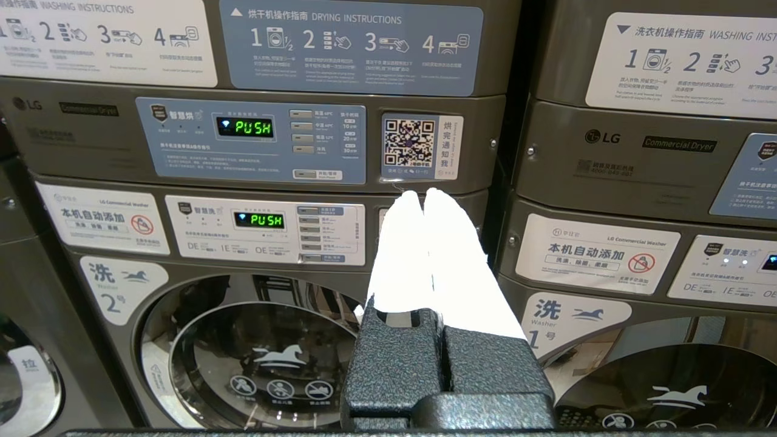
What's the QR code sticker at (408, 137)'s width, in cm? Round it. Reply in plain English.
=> A grasp on the QR code sticker at (408, 137) requires a jaw opening of about 6 centimeters.
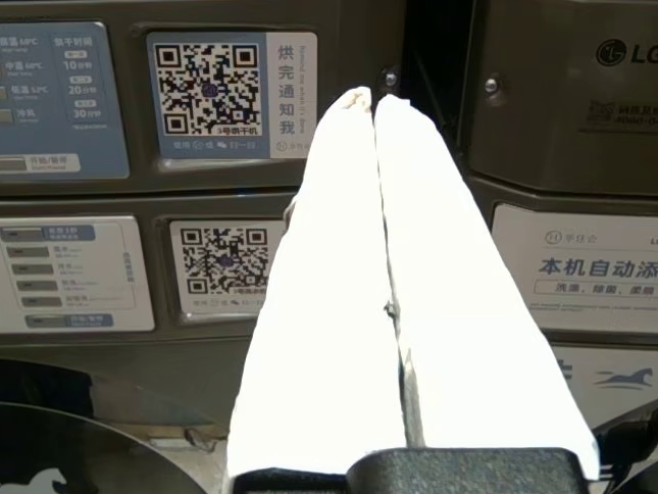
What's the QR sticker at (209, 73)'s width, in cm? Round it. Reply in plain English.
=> A grasp on the QR sticker at (209, 73) requires a jaw opening of about 6 centimeters.
